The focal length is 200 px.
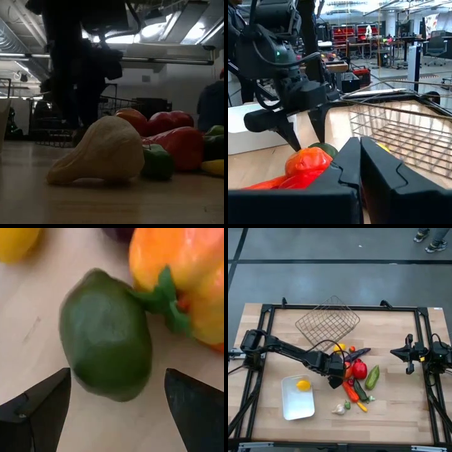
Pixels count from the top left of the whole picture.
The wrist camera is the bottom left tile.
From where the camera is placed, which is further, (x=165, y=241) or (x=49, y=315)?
(x=49, y=315)

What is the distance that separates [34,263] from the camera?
0.141 m

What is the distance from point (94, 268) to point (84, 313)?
57 mm

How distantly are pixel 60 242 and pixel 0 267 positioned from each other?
0.048 meters

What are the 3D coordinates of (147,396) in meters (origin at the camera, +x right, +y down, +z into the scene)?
(0.025, 0.040, 0.145)

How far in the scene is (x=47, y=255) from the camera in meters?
0.141

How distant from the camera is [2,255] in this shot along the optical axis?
11.3 cm

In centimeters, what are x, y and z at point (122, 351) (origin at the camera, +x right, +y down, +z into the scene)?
(0.5, 0.5, 9.5)

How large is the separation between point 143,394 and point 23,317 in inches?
4.06

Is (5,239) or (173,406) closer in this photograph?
(173,406)

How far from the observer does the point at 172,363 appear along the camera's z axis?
14.5 cm

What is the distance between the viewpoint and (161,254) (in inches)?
3.54

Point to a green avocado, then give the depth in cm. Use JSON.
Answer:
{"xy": [105, 343], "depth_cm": 9.5}

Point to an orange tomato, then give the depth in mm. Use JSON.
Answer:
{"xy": [203, 277], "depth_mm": 84}

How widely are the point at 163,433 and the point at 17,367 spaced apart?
0.116 metres

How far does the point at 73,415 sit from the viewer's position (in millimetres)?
145

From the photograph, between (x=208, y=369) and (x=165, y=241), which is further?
(x=208, y=369)

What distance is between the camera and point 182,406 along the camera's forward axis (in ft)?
0.251

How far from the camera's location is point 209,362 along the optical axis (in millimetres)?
145
